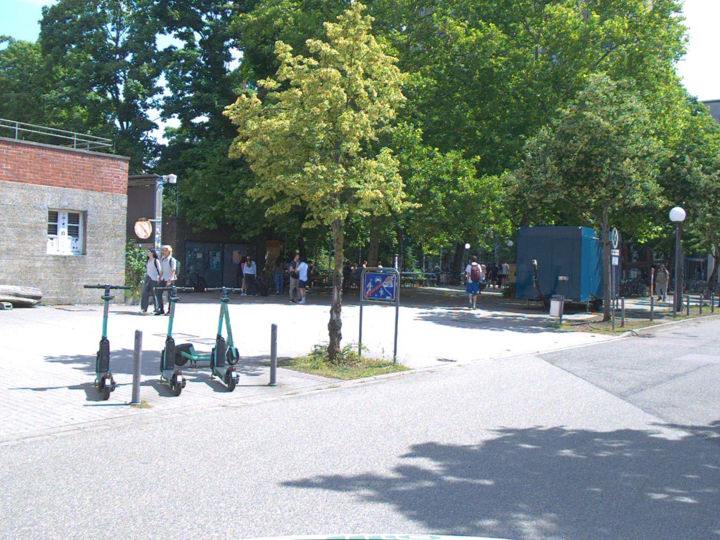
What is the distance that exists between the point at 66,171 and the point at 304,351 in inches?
401

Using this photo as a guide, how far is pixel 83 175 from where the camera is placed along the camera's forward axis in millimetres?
20173

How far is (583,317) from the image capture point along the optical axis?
24975mm

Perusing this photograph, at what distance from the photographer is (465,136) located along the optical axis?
34.6 metres

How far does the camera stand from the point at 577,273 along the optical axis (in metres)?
26.3

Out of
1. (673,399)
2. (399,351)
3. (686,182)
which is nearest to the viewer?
(673,399)

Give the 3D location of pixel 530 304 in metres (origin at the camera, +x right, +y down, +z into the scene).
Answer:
(7.13, 1.37, 30.51)

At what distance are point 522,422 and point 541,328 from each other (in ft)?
45.4

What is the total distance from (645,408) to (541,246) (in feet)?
60.4

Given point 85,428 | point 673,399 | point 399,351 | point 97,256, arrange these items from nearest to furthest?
point 85,428
point 673,399
point 399,351
point 97,256

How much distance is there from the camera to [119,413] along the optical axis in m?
7.77

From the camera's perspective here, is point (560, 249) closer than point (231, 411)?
No

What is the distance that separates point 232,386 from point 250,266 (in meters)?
22.5

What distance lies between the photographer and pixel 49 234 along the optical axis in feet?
64.6

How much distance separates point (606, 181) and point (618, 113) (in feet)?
6.77

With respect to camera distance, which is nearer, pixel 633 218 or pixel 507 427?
pixel 507 427

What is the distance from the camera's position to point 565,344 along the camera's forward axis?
17.3 m

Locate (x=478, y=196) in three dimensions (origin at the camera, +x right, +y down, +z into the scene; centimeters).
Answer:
(440, -260, 2713)

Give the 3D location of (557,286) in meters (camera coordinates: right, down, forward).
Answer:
(7.21, 0.57, 26.74)

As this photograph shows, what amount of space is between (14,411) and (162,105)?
3116 centimetres

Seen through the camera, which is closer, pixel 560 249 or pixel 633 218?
pixel 560 249

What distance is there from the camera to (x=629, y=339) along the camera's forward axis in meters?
19.4

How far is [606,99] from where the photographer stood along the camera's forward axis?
2377cm
